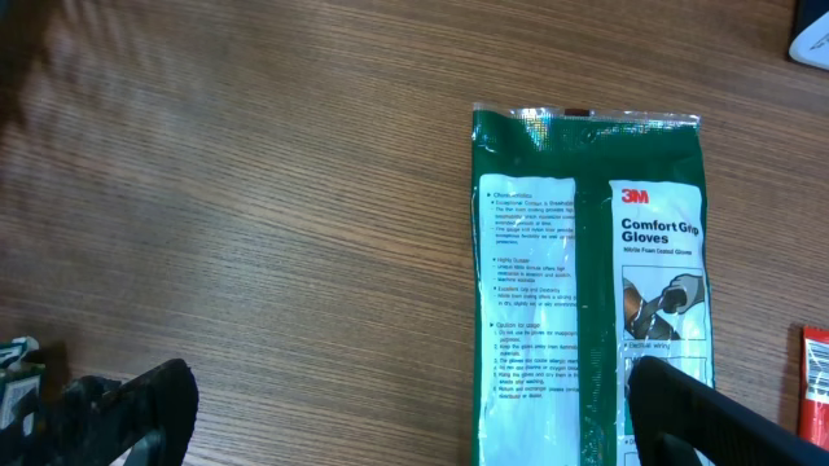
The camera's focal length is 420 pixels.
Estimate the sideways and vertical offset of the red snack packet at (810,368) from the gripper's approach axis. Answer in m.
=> In the tool frame, pointing the fingers straight at the red snack packet at (810,368) calls for a shift of 0.221m right and 0.097m down.
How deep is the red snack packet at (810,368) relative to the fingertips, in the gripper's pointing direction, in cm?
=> For the fingertips to be even with the red snack packet at (810,368), the arm must advance 10.6cm.
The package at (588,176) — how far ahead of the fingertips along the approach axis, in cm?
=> In the gripper's forward direction, the gap from the tips to the package at (588,176) measures 15.5cm.
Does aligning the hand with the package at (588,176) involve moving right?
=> yes
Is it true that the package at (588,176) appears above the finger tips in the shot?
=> Yes.
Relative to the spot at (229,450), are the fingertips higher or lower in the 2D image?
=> The fingertips are higher in the 2D image.
